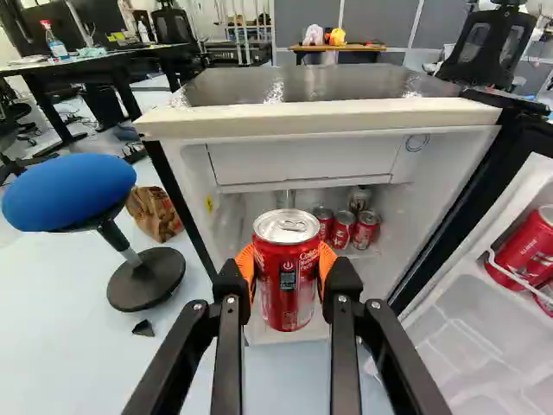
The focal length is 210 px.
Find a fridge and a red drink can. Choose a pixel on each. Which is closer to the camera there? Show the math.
Fridge: at (455, 149), depth ≈ 30.5 cm
Red drink can: at (287, 239), depth ≈ 14.6 cm
Compare the depths: 14.6 < 30.5
Closer: red drink can
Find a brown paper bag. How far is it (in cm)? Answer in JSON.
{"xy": [149, 205], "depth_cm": 104.6}
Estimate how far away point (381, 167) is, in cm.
38.5
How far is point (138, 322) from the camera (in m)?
0.815
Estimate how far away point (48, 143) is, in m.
2.258
